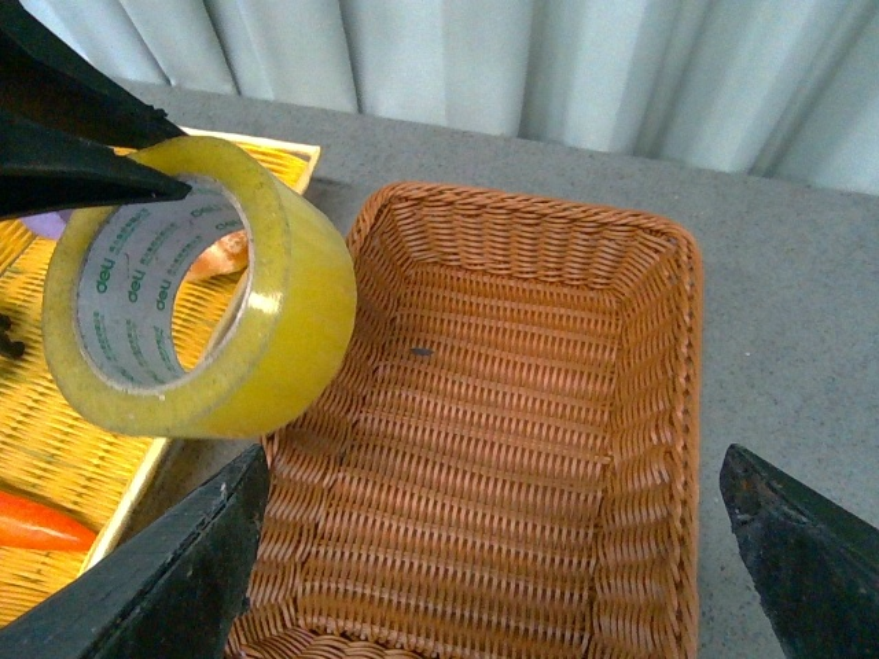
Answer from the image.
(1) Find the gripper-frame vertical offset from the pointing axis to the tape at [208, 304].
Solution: Down 5.0 in
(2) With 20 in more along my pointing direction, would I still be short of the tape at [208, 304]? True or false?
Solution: False
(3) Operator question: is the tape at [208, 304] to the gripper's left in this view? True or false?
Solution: True
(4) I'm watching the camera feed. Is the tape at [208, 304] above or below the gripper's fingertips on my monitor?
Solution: Above
